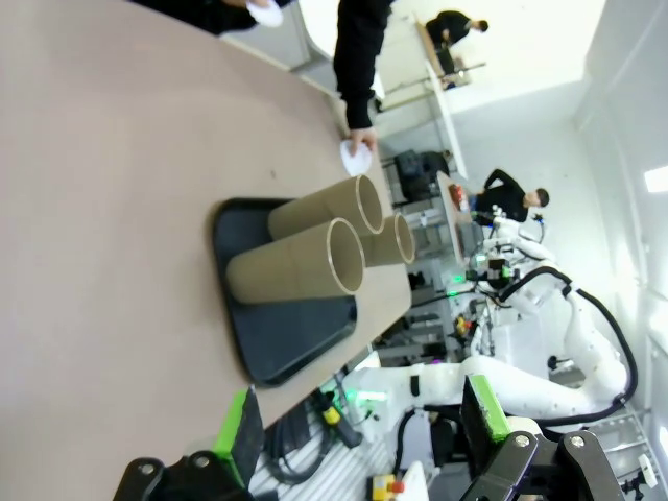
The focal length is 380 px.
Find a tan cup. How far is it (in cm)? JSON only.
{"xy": [318, 261], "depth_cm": 38.7}
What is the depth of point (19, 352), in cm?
22.6
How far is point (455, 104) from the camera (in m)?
3.610
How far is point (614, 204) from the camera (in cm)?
352.8
